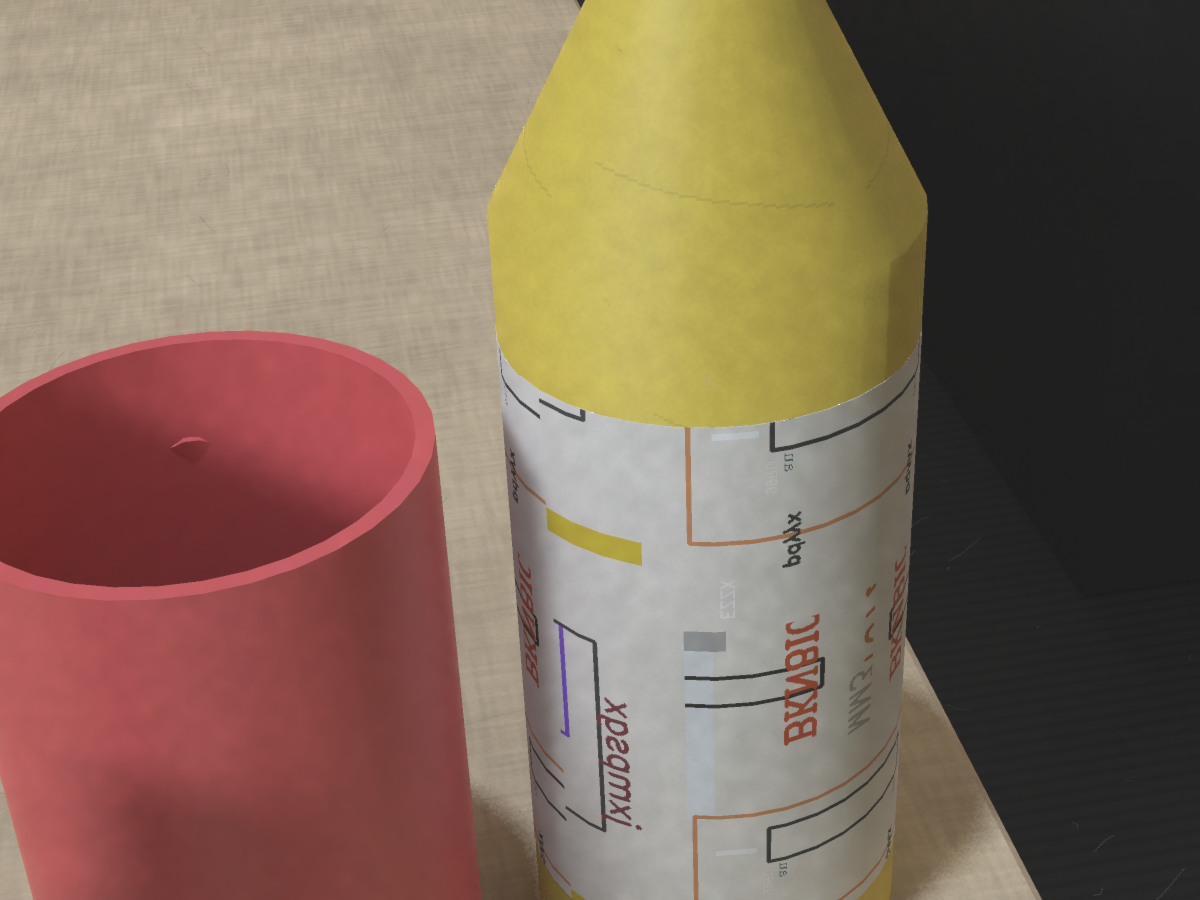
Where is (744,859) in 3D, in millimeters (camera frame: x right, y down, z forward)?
(24, 68, 328)

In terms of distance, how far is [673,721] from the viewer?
313 millimetres

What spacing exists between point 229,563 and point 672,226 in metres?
0.118

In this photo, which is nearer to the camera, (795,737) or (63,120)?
(795,737)

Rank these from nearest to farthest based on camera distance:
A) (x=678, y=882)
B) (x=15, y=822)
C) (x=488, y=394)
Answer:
(x=15, y=822)
(x=678, y=882)
(x=488, y=394)

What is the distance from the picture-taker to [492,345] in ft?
1.817

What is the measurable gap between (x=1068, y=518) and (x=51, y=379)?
1311mm

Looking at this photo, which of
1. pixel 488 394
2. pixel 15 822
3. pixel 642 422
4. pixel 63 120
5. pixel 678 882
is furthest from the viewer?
pixel 63 120

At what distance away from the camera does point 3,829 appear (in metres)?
0.393

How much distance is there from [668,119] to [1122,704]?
1238 millimetres

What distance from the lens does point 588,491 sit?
11.66 inches

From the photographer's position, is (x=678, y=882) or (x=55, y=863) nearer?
(x=55, y=863)

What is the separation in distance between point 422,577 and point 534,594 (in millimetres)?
33

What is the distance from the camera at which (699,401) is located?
0.281m

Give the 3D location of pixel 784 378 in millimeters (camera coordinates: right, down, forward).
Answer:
(26, -10, 280)

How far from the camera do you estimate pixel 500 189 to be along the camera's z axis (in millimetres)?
297

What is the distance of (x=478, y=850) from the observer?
1.256 feet

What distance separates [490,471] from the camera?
49.8 cm

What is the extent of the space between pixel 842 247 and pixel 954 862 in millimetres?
149

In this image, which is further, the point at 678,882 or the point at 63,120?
the point at 63,120

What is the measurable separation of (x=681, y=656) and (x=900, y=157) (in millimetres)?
83

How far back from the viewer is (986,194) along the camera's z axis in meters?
1.632

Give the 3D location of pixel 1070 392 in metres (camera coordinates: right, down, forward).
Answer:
(0.361, -0.044, 1.504)
